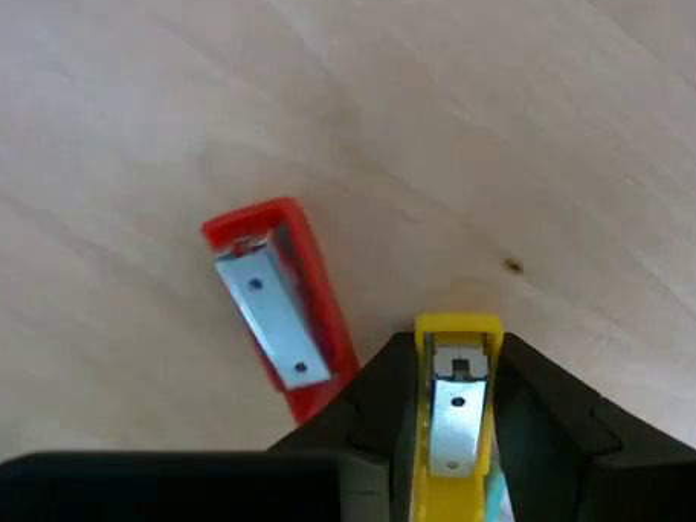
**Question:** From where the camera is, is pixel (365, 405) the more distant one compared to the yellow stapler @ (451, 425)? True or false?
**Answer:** False.

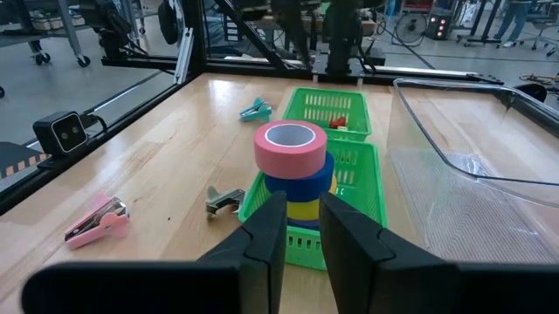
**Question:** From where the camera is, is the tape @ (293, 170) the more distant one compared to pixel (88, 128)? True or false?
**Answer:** False.

